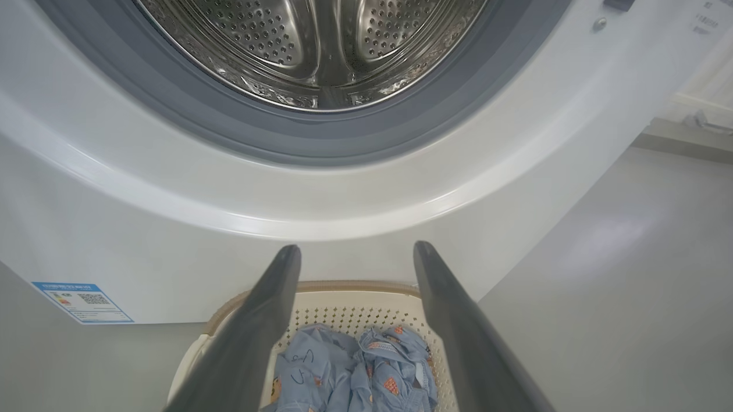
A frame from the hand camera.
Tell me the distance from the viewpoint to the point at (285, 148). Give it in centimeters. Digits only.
22.6
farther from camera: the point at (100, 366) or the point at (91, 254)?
point at (100, 366)
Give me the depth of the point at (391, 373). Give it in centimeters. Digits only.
33.7
